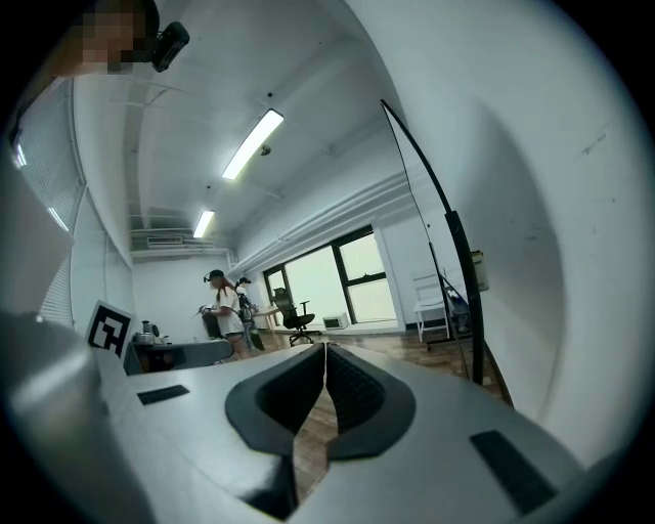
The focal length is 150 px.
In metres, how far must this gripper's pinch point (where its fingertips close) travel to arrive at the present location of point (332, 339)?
2.956

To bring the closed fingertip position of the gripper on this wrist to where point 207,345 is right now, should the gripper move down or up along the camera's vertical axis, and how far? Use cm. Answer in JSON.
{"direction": "down", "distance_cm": 5.0}

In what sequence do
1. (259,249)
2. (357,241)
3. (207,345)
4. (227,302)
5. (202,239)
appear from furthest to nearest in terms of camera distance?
1. (202,239)
2. (259,249)
3. (357,241)
4. (227,302)
5. (207,345)

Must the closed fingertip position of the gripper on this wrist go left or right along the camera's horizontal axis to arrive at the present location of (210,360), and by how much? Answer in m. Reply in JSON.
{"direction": "left", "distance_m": 0.139}

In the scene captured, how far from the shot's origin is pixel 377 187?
1862 mm

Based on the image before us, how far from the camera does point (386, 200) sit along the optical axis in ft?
7.266

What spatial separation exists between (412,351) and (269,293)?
4.008 m

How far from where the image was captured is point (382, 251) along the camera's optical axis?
2303 mm

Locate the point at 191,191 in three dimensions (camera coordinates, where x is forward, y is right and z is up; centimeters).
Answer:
(247.8, -282.5, 153.5)

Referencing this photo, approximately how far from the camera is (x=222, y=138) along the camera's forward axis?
68.55 inches

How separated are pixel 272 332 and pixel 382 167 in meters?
4.393

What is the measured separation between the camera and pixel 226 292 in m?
1.863

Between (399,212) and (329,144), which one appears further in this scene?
(329,144)

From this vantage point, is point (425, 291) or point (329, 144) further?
point (329, 144)

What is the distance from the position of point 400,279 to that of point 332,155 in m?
2.515

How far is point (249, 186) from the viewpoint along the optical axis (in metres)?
2.972

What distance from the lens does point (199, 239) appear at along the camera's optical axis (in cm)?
379.8

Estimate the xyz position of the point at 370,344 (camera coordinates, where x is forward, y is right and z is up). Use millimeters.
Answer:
(2127, 667, -1191)

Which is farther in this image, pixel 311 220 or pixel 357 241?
pixel 357 241

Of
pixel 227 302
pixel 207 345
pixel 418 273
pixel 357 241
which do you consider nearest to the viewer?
pixel 207 345

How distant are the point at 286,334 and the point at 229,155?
401.6 cm

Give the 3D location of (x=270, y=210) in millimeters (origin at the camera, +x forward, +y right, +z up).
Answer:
(3635, -1389, 1361)

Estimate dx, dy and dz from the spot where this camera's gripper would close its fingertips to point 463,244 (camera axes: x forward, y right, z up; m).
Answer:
(0.263, 0.411, 0.114)

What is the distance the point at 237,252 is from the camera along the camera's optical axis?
15.766 ft

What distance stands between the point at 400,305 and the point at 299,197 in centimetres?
277.7

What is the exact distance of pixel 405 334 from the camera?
2045mm

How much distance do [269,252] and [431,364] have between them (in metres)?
3.633
